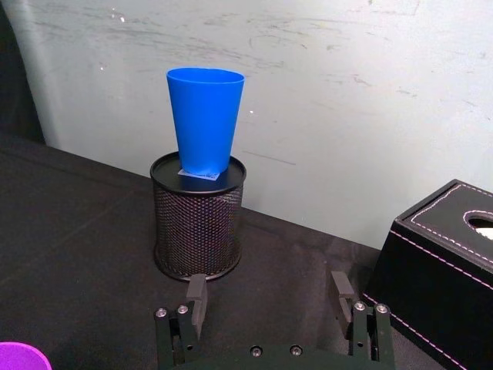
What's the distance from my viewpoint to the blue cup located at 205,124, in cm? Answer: 23.6 centimeters
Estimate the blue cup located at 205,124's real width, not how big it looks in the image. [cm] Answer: 5.0 centimeters
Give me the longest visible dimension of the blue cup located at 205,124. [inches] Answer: 3.7 inches
